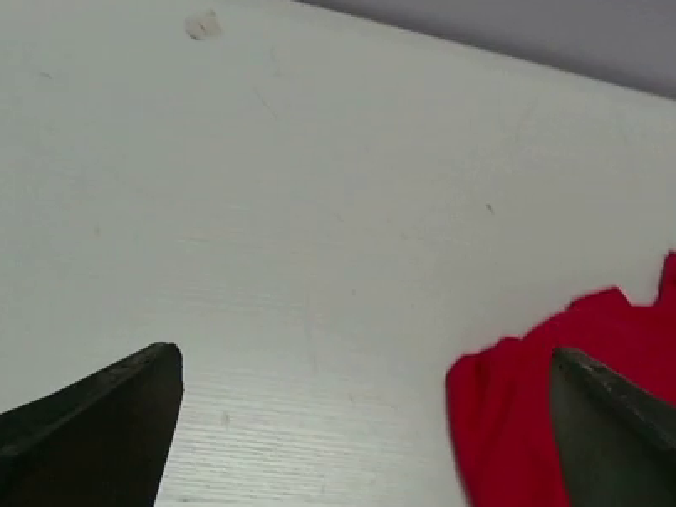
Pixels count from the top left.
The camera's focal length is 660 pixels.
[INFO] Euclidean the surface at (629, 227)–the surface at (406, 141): 8.1 inches.
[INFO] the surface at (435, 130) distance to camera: 21.3 inches.
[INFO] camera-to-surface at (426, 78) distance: 22.2 inches.
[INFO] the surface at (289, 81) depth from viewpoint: 20.7 inches.
